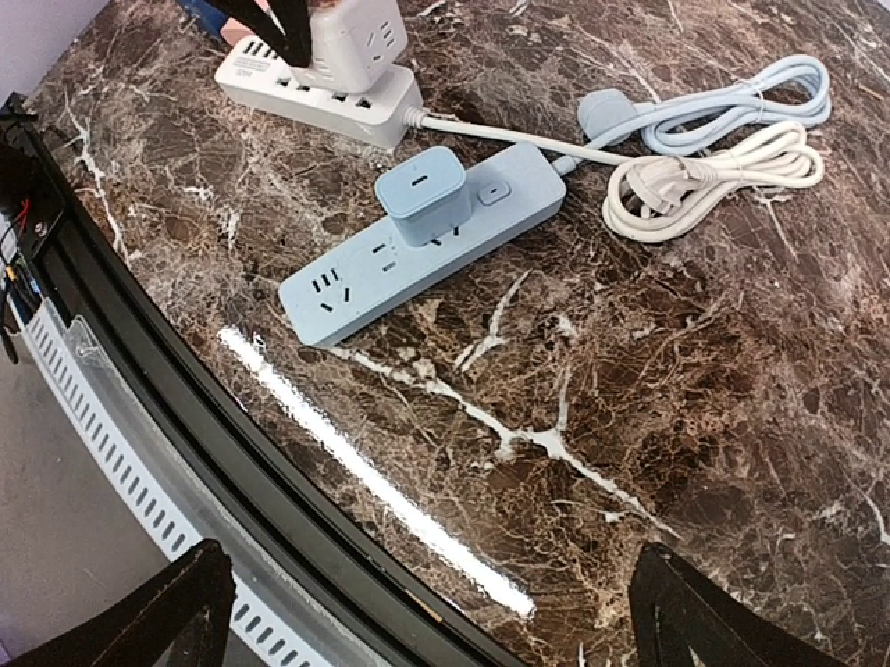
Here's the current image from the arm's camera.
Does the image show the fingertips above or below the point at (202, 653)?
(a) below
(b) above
(b)
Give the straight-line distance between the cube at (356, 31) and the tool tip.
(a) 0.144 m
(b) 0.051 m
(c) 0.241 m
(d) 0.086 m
(c)
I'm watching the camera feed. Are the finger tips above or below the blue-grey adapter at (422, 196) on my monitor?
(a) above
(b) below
(b)
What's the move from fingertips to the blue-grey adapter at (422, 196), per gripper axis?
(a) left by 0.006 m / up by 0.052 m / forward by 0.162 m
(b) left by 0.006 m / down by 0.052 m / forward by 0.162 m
(a)
